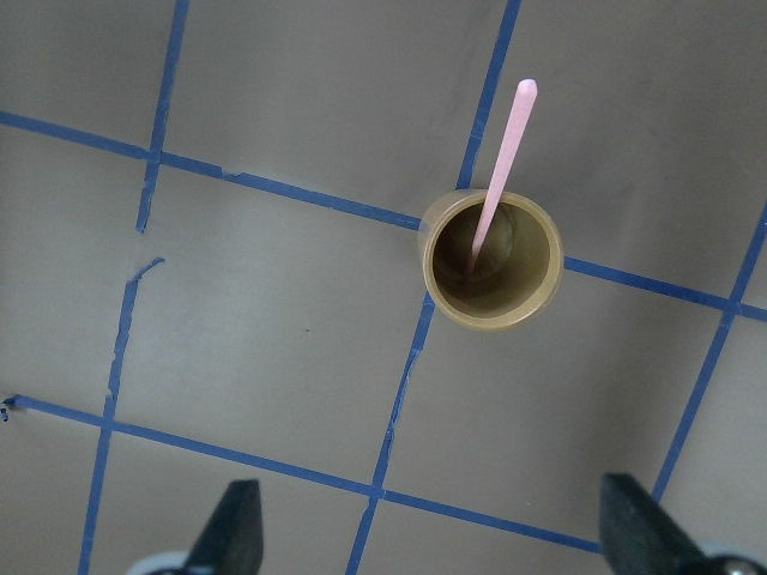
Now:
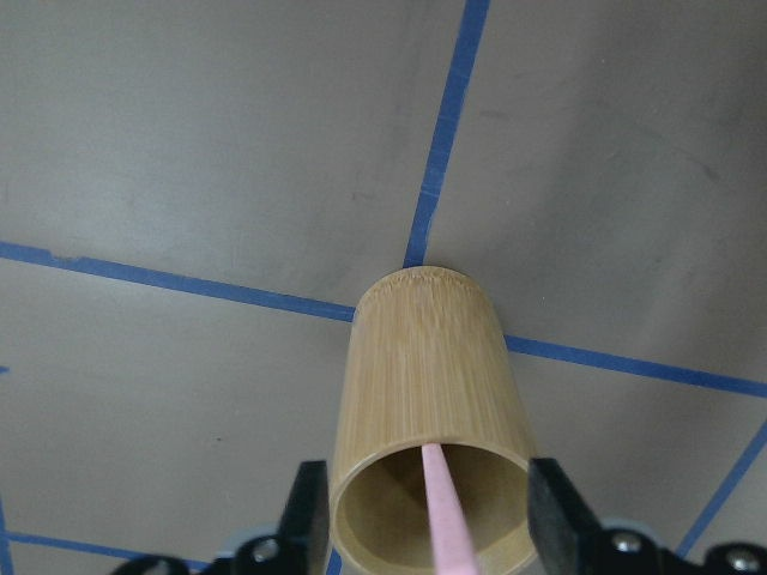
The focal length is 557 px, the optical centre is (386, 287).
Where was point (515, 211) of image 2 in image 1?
[530, 151]
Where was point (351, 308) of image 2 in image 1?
[418, 219]
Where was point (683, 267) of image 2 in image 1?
[642, 197]
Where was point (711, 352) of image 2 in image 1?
[669, 266]
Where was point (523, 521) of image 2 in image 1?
[543, 282]
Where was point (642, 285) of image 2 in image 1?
[616, 209]
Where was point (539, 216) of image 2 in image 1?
[546, 155]
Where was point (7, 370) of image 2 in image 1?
[163, 261]
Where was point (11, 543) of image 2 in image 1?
[111, 435]
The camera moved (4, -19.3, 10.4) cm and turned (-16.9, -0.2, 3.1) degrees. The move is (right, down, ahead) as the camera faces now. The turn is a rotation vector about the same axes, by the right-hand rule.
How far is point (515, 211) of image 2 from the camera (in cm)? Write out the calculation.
Same point in image 1: (530, 151)
Lens distortion: small
With the camera's turn undone = (530, 151) rotated by (16.9, 0.2, -3.1) degrees = (538, -52)
Parallax in y = -52 - 211 = -263 px
Pixels from centre = -52 - 287 = -339 px
Depth = (focal length * move down - pixels from centre * move ahead) / parallax = (557 * (-19.3) - (-339) * 10.4) / (-263) = (-10750.1 - (-3525.6)) / (-263) = -7224.5 / (-263) = 27.5 cm
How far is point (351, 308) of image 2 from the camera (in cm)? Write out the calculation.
Same point in image 1: (418, 219)
Lens distortion: small
With the camera's turn undone = (418, 219) rotated by (16.9, 0.2, -3.1) degrees = (414, 39)
Parallax in y = 39 - 308 = -269 px
Pixels from centre = 39 - 287 = -248 px
Depth = (focal length * move down - pixels from centre * move ahead) / parallax = (557 * (-19.3) - (-248) * 10.4) / (-269) = (-10750.1 - (-2579.2)) / (-269) = -8170.9 / (-269) = 30.4 cm
